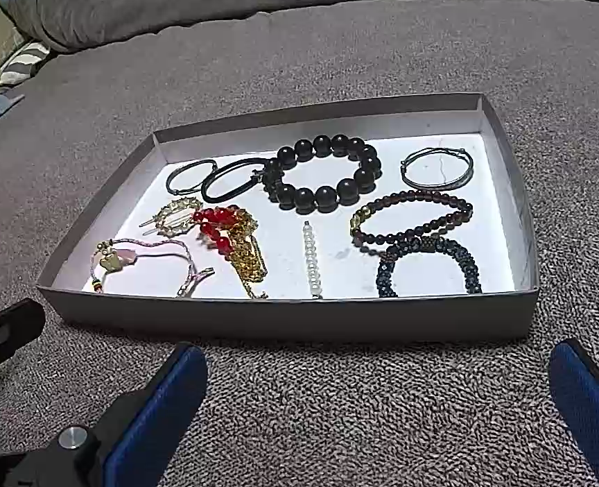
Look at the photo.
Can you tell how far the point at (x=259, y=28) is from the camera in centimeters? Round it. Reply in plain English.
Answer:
The camera is separated from the point at (x=259, y=28) by 67 centimeters.
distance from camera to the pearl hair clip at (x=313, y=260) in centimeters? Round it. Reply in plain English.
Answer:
From the lens, the pearl hair clip at (x=313, y=260) is about 25 centimeters away.
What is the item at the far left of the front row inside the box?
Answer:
A thin pink cord bracelet with charms
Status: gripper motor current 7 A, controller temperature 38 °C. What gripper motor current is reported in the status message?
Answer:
7 A
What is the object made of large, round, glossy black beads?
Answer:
A beaded bracelet
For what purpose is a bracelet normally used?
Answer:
It is normally worn around the wrist as an ornament.
